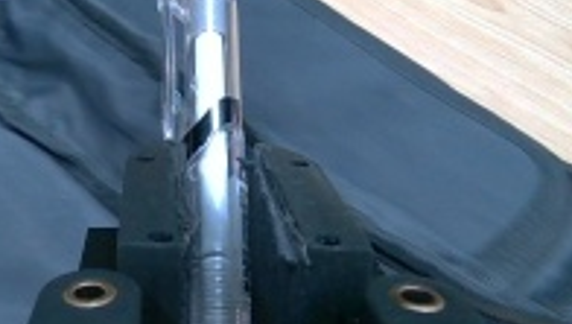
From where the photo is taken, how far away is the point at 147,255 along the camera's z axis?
74 millimetres

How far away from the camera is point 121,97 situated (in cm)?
17.9

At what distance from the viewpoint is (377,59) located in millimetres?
226

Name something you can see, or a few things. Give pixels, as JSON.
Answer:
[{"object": "see-through pen", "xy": [202, 77]}]

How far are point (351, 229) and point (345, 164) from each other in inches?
3.59

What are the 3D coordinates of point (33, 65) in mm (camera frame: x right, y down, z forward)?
(-81, -31, 196)

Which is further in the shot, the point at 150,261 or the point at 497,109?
the point at 497,109

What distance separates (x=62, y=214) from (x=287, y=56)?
8.6cm

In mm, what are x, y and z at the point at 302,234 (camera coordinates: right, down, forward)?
(2, 9, 78)

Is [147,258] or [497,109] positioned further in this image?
[497,109]

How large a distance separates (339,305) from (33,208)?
12.4cm

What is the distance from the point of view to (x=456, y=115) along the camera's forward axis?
0.699 feet

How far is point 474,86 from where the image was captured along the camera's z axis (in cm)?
25.6

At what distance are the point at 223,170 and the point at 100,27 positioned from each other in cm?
10.4

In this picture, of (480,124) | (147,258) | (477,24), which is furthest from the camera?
(477,24)

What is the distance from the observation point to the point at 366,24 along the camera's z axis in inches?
10.37

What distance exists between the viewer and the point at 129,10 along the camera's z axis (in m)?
0.189

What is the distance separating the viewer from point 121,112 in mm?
179
